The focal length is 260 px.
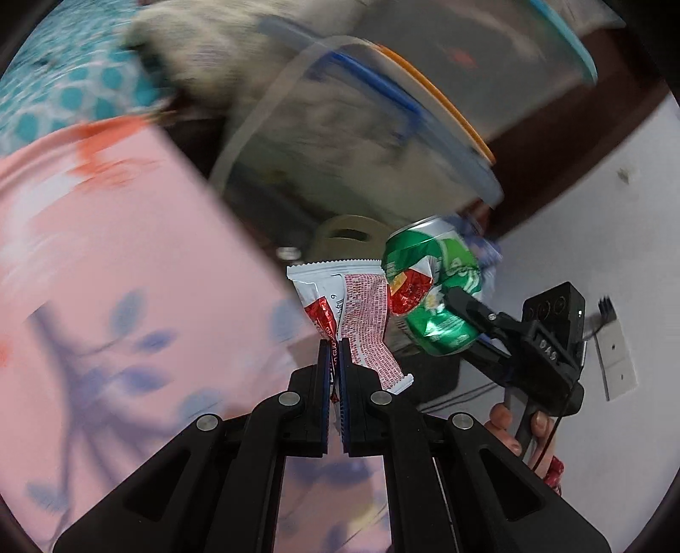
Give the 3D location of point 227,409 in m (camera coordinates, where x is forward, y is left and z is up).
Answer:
(0.162, 0.077, -0.089)

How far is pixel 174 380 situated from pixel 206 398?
2.7cm

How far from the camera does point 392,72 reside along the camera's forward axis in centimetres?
22.9

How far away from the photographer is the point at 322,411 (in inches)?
3.01

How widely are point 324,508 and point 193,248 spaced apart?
0.25 meters

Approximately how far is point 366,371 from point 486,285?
0.76 metres

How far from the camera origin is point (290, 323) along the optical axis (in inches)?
8.71

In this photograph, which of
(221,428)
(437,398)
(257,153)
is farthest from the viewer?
(437,398)

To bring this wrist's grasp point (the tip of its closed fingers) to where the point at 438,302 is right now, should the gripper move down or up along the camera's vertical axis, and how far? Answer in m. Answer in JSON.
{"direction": "up", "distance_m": 0.023}

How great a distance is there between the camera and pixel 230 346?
0.19 m

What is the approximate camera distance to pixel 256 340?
0.658 feet

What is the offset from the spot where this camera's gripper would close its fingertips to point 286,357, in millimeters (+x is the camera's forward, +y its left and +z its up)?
(77, 39, -24)

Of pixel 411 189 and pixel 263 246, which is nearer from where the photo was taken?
pixel 411 189

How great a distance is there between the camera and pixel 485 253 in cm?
64.8

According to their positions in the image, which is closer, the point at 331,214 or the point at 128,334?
the point at 128,334

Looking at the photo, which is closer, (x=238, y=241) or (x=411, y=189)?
(x=238, y=241)

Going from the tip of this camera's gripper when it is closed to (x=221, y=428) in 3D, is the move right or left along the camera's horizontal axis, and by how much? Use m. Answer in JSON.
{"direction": "left", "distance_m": 0.032}

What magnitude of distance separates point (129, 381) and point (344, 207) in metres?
0.38

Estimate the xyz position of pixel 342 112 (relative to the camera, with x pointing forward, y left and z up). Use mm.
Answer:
(303, -12, 238)

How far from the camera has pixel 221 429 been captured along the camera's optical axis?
6.2 cm

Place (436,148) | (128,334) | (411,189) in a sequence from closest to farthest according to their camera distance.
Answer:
(128,334) < (436,148) < (411,189)

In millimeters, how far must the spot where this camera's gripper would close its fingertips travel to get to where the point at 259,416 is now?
67

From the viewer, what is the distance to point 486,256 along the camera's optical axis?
64.9cm

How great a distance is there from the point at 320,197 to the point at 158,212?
26.7 cm

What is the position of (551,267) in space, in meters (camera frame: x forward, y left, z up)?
(0.675, -0.758, 0.065)

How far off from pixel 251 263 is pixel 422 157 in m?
0.26

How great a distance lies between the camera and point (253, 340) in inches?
7.87
